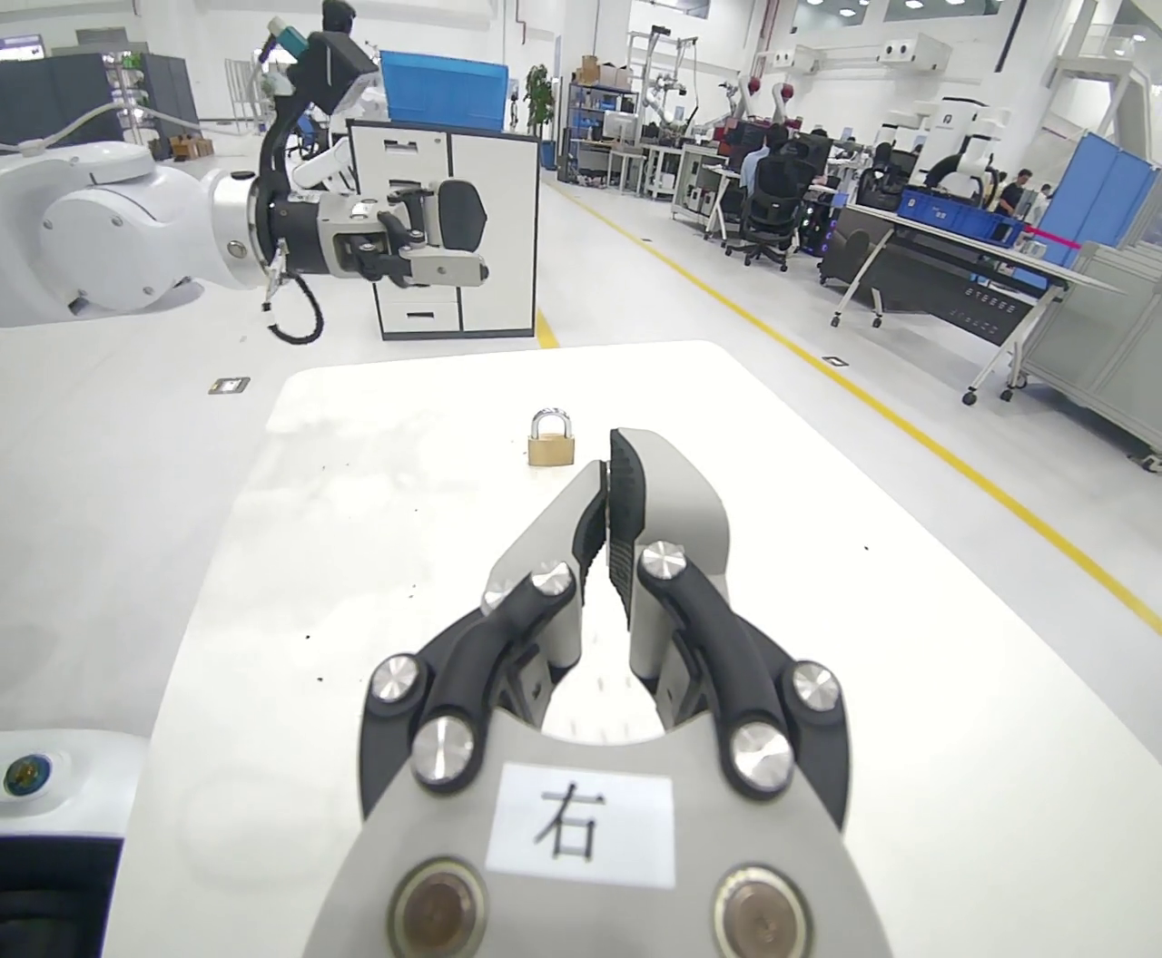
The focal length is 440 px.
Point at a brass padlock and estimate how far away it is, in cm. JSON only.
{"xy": [546, 450], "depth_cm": 41.6}
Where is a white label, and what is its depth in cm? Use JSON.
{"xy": [619, 843], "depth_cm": 5.3}
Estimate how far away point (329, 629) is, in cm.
27.9
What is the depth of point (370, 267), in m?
0.305
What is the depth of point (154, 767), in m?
0.204
